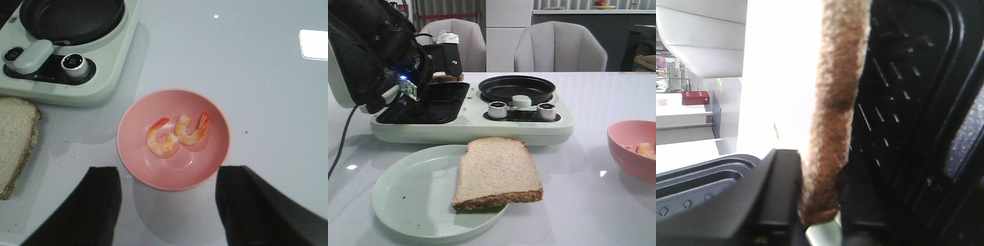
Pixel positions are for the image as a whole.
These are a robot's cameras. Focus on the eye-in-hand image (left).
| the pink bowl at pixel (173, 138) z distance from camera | 34.3 centimeters |
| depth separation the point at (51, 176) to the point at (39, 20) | 8.3 centimeters |
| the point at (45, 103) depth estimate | 40.1 centimeters |
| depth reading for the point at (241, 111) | 37.9 centimeters |
